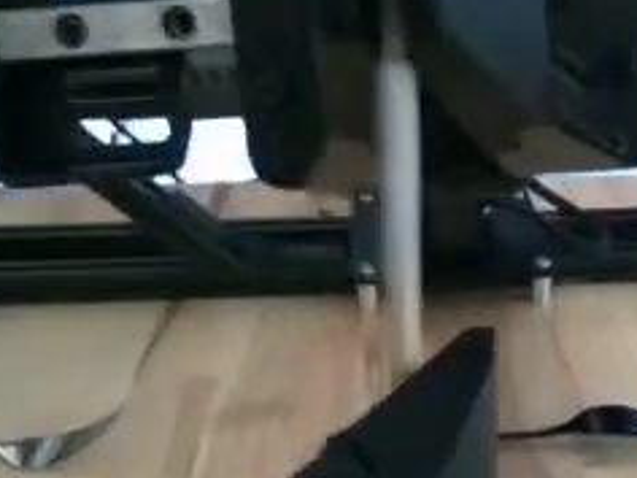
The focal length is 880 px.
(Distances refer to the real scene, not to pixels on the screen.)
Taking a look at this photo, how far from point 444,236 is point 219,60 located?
386 mm

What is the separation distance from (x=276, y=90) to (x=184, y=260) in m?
0.429

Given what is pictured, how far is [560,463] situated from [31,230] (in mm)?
378

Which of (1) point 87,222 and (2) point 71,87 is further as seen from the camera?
(1) point 87,222

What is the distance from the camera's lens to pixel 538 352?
0.482m

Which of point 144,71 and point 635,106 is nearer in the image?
point 635,106

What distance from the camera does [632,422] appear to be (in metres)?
0.410

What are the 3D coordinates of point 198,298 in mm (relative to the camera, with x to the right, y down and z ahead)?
(-69, 36, 567)

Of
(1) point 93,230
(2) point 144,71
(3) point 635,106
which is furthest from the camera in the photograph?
(1) point 93,230

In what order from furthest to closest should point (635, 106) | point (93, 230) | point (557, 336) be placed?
point (93, 230) > point (557, 336) > point (635, 106)

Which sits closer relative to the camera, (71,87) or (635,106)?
(635,106)

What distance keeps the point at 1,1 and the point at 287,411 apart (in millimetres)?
310

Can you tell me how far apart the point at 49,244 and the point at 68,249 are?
0.013m

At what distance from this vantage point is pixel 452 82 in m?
0.098

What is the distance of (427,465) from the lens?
0.069 meters

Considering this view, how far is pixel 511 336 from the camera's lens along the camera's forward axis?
501 mm

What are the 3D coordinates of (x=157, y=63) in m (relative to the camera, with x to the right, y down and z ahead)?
(-0.029, -0.034, 0.178)

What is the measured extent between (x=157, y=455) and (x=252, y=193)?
286mm

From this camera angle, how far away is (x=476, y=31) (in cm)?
9.5

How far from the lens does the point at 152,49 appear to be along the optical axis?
0.172 m

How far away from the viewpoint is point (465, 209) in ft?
1.783

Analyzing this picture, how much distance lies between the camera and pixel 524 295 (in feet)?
1.777

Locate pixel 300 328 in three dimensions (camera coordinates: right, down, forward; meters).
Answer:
(-0.007, 0.052, 0.527)
